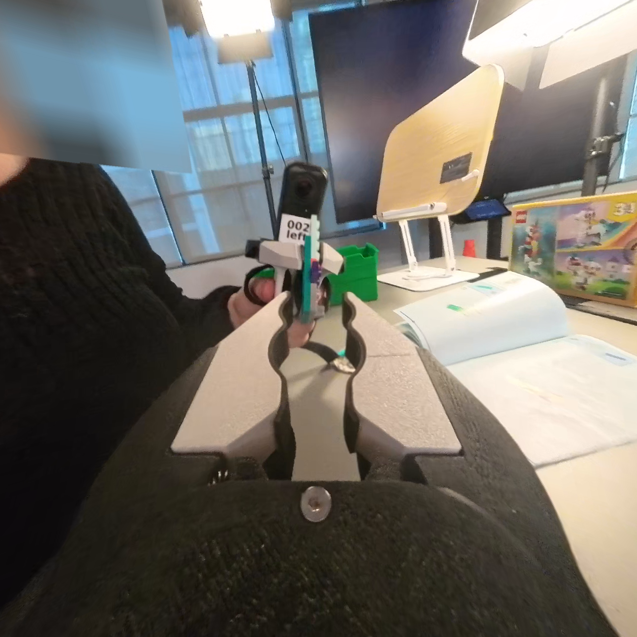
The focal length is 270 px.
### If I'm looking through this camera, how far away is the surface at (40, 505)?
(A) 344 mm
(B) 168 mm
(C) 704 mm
(B)

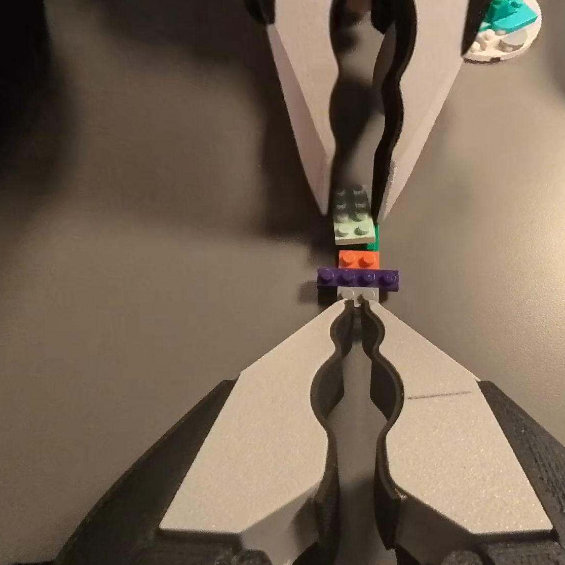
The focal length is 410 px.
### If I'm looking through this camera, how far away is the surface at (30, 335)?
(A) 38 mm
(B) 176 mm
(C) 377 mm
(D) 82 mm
(B)

